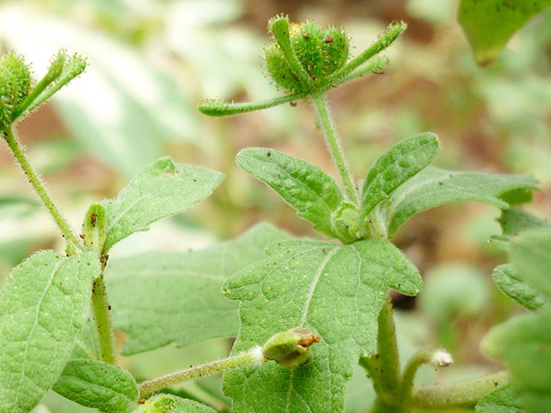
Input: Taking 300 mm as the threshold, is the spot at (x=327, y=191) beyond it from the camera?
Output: no
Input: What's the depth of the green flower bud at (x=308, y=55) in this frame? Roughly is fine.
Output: 120 mm
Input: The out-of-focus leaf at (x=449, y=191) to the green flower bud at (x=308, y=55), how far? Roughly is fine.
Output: 23 mm
